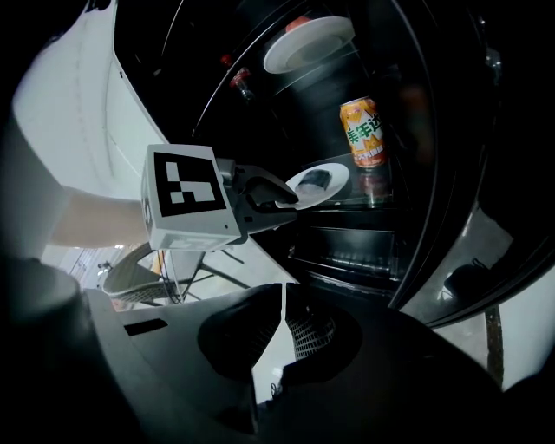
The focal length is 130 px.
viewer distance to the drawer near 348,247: 43.6 centimetres.
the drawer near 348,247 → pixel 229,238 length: 44.4 centimetres.
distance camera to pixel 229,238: 10.1 centimetres.
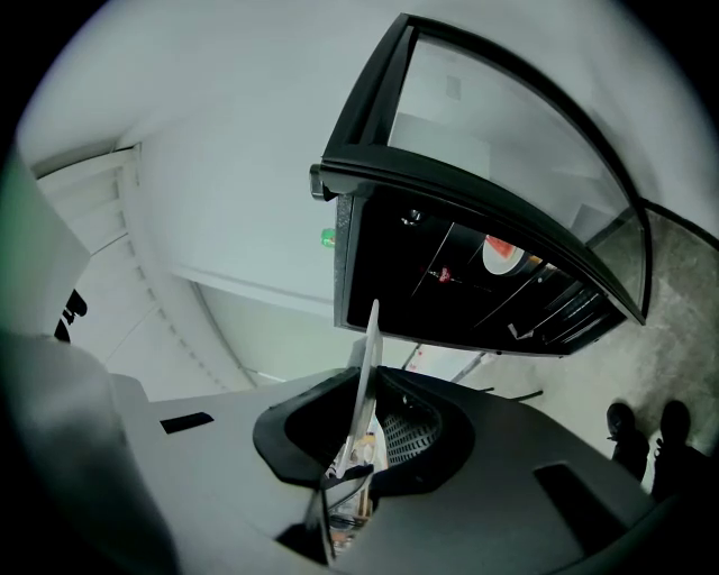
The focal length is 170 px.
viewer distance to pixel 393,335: 41.2 centimetres.
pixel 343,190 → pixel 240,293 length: 104.8 centimetres.
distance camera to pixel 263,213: 62.3 centimetres.
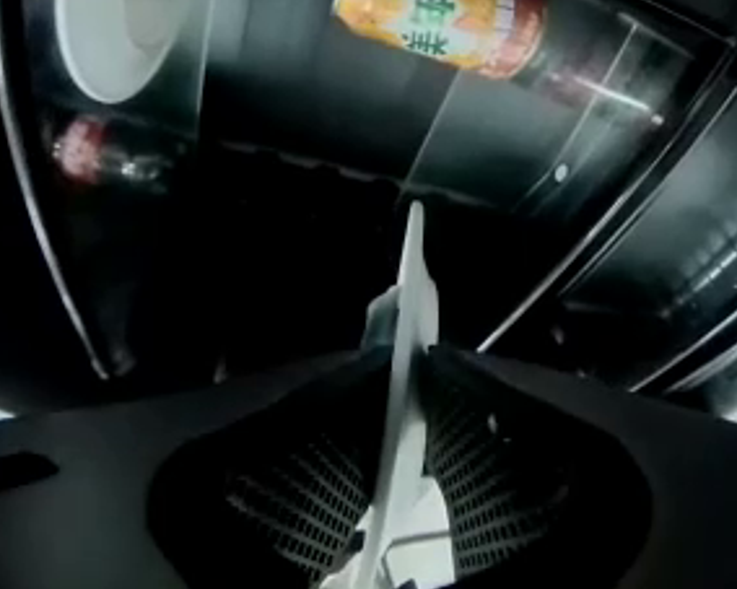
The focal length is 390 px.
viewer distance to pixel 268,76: 32.0 centimetres.
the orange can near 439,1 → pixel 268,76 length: 22.9 centimetres.
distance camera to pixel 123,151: 28.5 centimetres.
